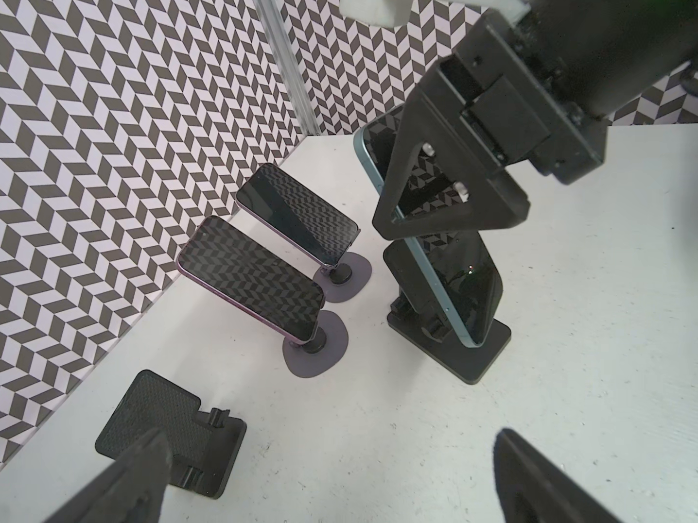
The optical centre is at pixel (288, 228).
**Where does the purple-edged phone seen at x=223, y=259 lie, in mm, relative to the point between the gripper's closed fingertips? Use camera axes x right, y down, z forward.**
(-98, -49, 223)

